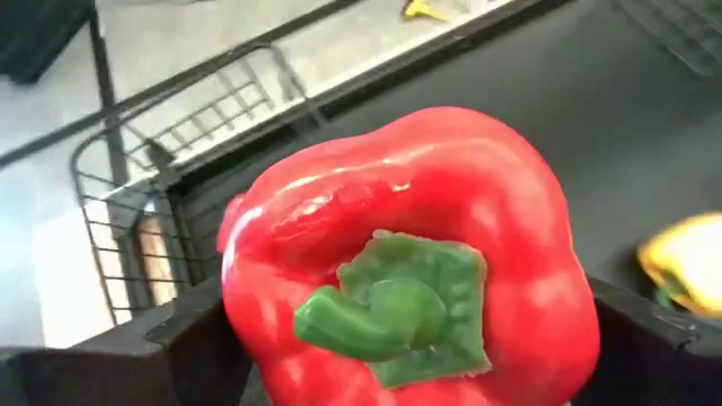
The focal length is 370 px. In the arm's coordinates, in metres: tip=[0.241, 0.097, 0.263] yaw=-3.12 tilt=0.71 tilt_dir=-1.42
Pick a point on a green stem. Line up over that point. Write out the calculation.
Green stem: pixel (389, 305)
Spot straight below the gripper: (397, 271)
Error right in the image ≈ 0.000 m
Error up in the image ≈ -0.014 m
Image right, in the arm's axes = (cos(yaw), sin(yaw)) = (cos(-3.12), sin(-3.12)) = (-1.000, -0.022)
Image up, in the arm's axes = (-sin(yaw), cos(yaw)) = (0.022, -1.000)
Move = error right · image right + error up · image up = 0.000 · (-1.000, -0.022) + (-0.014) · (0.022, -1.000) = (0.000, 0.014) m
Goal = tip + move = (0.241, 0.097) + (0.000, 0.014) = (0.241, 0.111) m
Length of the move = √(0.000² + 0.014²) = 0.014 m
Already lined up (within 0.02 m)? 0.014 < 0.02, so yes
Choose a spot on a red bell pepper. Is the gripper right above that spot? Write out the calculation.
Red bell pepper: pixel (429, 214)
Spot straight below the gripper: (397, 271)
Error right in the image ≈ 0.008 m
Error up in the image ≈ 0.002 m
Image right, in the arm's axes = (cos(yaw), sin(yaw)) = (cos(-3.12), sin(-3.12)) = (-1.000, -0.022)
Image up, in the arm's axes = (-sin(yaw), cos(yaw)) = (0.022, -1.000)
Move = error right · image right + error up · image up = 0.008 · (-1.000, -0.022) + 0.002 · (0.022, -1.000) = (-0.008, -0.002) m
Goal = tip + move = (0.241, 0.097) + (-0.008, -0.002) = (0.233, 0.095) m
Length of the move = √((-0.008)² + (-0.002)²) = 0.008 m
Lined up (within 0.02 m)? 0.008 < 0.02, so yes
